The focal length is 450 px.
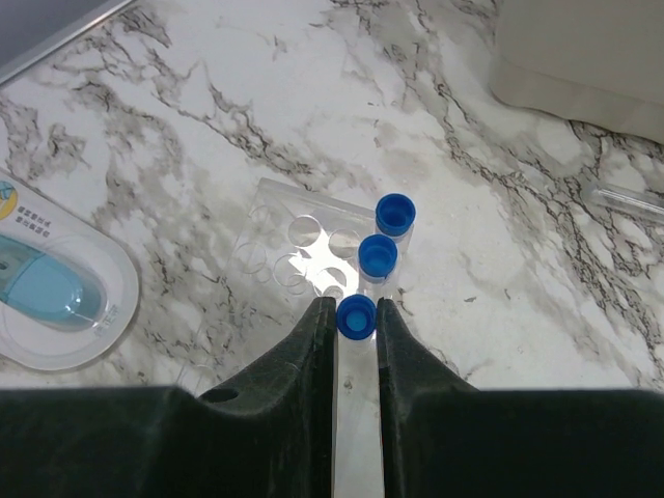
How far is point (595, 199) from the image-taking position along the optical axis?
23.9 centimetres

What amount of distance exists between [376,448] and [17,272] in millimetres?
186

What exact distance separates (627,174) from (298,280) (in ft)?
0.64

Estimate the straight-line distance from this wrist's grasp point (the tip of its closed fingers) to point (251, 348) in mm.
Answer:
93

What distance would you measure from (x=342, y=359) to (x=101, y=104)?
0.20 meters

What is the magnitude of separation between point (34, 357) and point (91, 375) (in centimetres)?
2.8

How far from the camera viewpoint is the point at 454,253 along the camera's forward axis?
23.4cm

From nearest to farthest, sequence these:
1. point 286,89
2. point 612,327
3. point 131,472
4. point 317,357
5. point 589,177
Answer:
1. point 131,472
2. point 317,357
3. point 612,327
4. point 589,177
5. point 286,89

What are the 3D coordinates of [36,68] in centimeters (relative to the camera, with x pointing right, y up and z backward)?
(-17.4, 10.7, -28.3)

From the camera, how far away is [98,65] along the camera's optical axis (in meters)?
0.28

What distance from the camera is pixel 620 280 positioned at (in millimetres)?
224

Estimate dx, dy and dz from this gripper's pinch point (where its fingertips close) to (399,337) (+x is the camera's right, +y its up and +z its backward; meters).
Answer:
(0.007, -0.001, 0.044)

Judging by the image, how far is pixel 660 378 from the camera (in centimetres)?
20.9

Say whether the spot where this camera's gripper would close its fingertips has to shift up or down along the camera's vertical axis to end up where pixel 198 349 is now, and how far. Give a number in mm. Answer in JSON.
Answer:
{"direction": "down", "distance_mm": 29}

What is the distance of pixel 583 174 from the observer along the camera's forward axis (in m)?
0.24

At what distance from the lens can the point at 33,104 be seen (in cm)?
27.5

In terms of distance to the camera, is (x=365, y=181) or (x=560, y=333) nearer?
(x=560, y=333)

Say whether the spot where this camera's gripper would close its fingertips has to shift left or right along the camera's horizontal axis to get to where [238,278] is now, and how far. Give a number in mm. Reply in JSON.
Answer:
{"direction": "left", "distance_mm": 56}

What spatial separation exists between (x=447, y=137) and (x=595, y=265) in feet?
0.35

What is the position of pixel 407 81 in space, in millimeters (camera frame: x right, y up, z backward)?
(46, 101, -268)

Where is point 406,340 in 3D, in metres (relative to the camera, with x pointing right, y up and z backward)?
(0.017, -0.021, -0.103)

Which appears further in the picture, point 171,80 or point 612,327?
point 171,80

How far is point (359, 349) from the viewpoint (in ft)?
0.72

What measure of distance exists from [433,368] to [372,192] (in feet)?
0.56

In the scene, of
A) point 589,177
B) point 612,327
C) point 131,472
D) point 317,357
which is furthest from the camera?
point 589,177

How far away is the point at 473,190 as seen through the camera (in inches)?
9.62

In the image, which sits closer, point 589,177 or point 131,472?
point 131,472
